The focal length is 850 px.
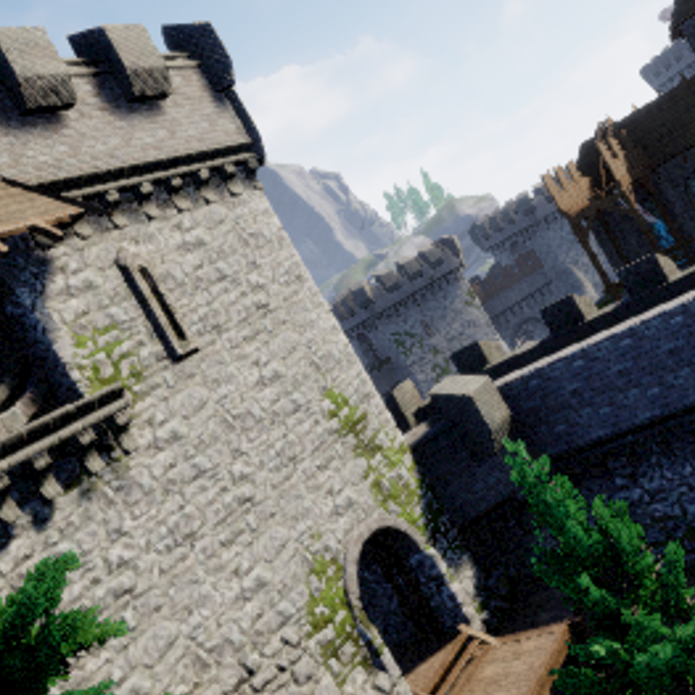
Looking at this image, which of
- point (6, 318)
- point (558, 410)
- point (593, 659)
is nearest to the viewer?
point (593, 659)

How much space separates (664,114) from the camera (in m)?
44.1

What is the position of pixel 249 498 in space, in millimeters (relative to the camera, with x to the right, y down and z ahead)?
(-2060, 3206, 18580)

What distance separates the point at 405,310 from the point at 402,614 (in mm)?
53197

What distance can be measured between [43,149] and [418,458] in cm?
1223

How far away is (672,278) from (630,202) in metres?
14.6

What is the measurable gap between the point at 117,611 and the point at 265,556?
3.64 meters

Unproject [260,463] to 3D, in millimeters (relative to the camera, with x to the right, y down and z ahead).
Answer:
(-1896, 2550, 19162)

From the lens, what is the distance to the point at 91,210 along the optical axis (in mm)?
16880

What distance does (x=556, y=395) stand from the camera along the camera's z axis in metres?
23.9

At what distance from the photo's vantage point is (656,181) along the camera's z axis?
4459 cm

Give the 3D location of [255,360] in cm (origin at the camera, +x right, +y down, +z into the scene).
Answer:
(-215, 27, 2027)

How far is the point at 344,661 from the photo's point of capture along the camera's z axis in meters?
18.7

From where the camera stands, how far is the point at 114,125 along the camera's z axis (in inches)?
765

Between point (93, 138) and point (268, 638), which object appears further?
point (93, 138)

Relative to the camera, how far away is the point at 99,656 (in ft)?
49.2

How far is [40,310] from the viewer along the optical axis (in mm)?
16499

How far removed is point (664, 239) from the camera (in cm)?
4548

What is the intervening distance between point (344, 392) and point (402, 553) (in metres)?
4.40

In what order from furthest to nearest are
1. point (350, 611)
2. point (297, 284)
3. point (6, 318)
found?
point (297, 284), point (350, 611), point (6, 318)

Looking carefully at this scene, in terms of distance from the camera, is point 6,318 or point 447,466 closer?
point 6,318

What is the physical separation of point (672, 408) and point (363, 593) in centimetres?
975

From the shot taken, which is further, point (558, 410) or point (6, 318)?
point (558, 410)
